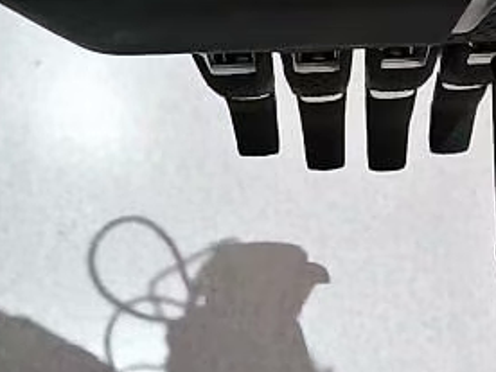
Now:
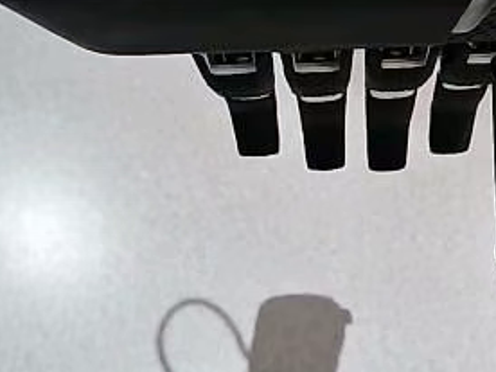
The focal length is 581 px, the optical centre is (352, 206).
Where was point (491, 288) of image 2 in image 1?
out of view
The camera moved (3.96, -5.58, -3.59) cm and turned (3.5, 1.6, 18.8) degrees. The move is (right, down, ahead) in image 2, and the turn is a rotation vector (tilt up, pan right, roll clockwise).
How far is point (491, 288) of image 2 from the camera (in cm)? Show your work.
Match in image 1: out of view, so can't triangulate
Estimated depth ≈ 67.7 cm
